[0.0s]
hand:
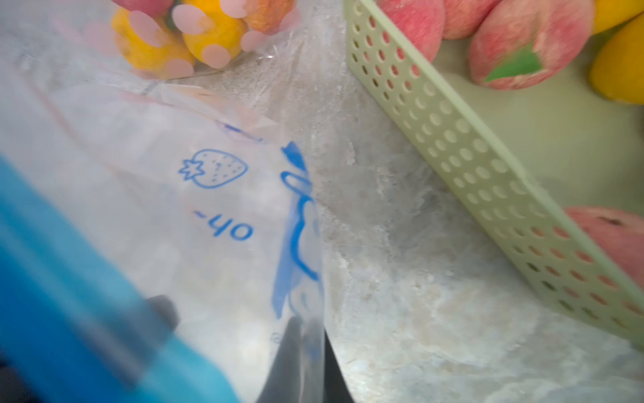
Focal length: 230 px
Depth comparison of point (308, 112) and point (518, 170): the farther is point (308, 112).
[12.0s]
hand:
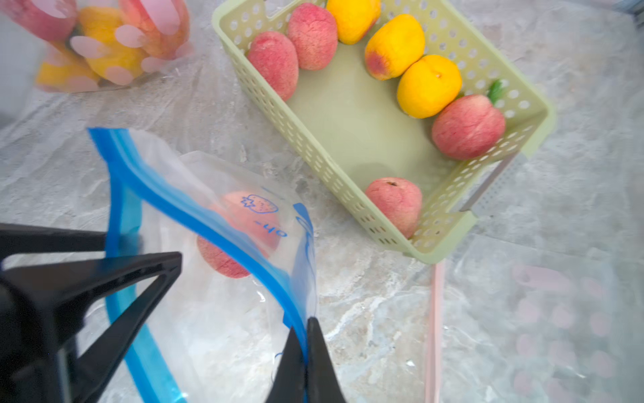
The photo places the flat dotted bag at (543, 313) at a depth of 0.275 m.
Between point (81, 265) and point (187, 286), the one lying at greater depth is point (187, 286).
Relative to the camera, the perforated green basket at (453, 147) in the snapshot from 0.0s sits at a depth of 0.161 m.
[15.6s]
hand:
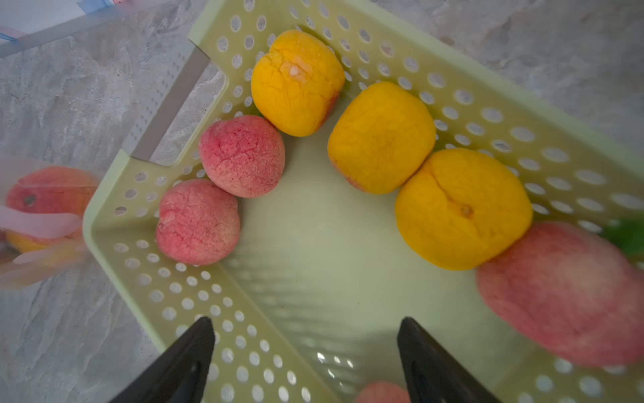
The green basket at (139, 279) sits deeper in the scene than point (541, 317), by 0.043 m.
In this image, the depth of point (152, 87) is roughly 0.264 m.
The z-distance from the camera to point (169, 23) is 0.265 m.
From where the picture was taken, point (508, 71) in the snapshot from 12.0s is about 0.241 m away.
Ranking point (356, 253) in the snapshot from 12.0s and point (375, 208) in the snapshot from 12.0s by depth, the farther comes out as point (356, 253) in the snapshot from 12.0s.
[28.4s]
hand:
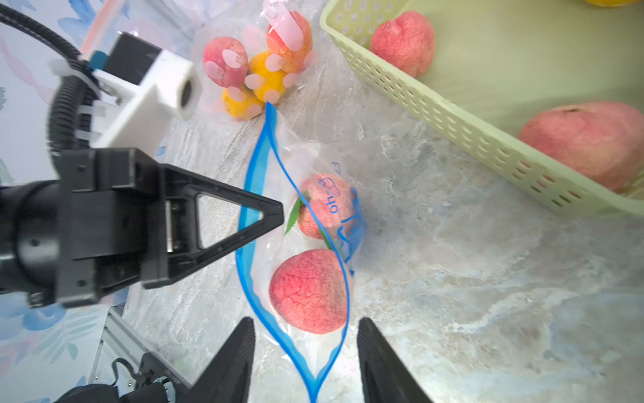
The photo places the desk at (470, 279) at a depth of 0.209 m.
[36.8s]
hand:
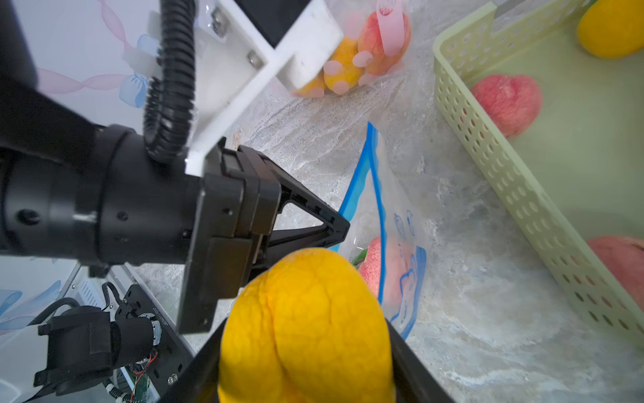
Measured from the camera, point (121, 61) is 0.460 m away.
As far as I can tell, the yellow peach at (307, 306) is 0.071 m from the camera.
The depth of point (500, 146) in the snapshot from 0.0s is 0.128 m.
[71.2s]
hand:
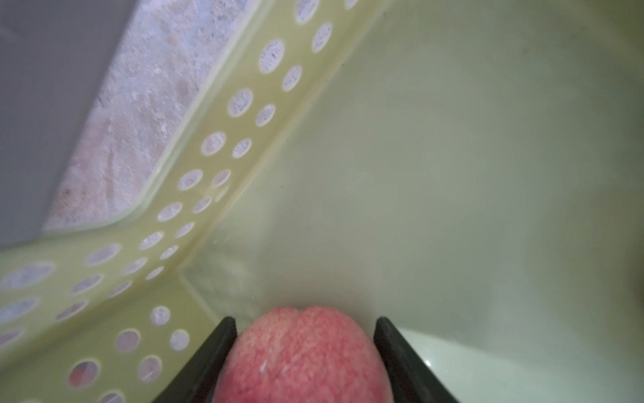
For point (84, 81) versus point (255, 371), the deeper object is point (84, 81).
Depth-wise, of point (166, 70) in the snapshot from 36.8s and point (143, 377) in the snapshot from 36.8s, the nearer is point (166, 70) in the snapshot from 36.8s.
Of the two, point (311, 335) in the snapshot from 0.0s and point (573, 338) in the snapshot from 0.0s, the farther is point (573, 338) in the snapshot from 0.0s.
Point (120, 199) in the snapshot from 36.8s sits 0.091 m from the camera.
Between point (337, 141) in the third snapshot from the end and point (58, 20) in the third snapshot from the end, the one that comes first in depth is point (337, 141) in the third snapshot from the end.
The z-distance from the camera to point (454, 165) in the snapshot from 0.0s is 0.172 m.
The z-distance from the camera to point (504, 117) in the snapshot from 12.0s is 0.257 m.
